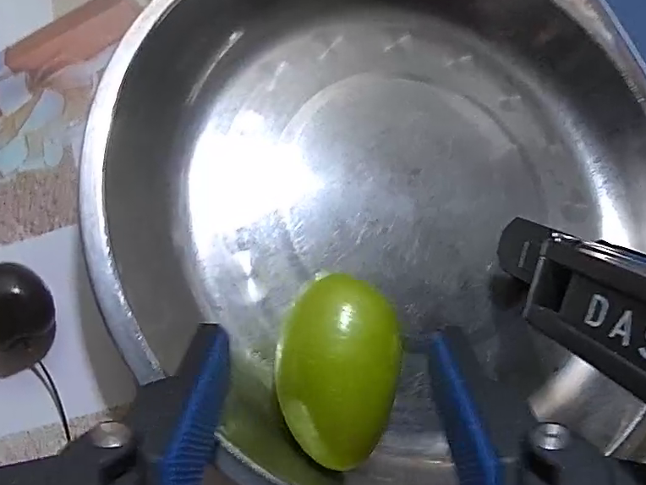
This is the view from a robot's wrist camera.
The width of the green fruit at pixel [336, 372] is 34 mm.
